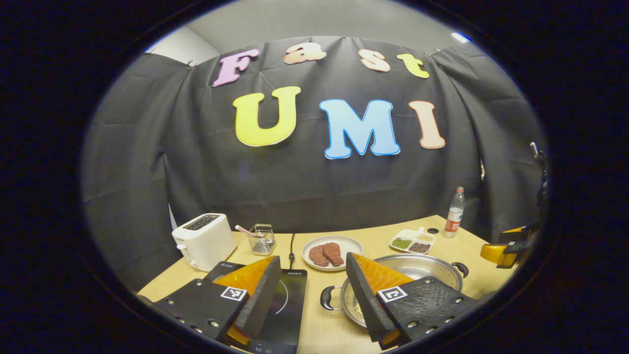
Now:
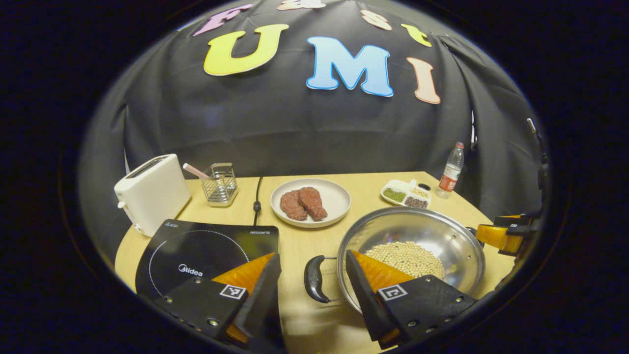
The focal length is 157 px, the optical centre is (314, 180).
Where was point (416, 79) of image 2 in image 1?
[420, 126]
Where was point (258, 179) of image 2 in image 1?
[291, 235]
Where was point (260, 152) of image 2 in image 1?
[292, 213]
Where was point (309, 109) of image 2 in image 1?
[330, 177]
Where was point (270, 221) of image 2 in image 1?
[301, 266]
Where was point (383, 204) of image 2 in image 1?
[390, 251]
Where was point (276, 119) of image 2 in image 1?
[304, 186]
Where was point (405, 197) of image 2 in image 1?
[411, 244]
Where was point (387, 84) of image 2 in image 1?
[394, 141]
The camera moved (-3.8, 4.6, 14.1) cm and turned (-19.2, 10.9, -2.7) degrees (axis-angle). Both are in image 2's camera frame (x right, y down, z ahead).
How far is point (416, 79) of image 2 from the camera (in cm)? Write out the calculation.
Same point in image 1: (420, 126)
Lens distortion: too large to triangulate
Depth by eye: about 48.0 cm
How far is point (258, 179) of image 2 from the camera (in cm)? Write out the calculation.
Same point in image 1: (291, 235)
Lens distortion: too large to triangulate
Depth by eye: about 56.7 cm
